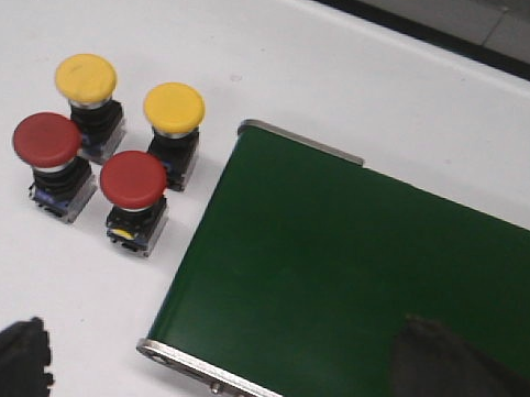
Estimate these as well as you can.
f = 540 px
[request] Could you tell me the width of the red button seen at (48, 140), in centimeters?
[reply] 3.8 centimeters
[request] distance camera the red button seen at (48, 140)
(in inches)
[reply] 12.5 inches
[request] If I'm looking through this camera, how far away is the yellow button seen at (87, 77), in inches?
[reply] 13.5 inches
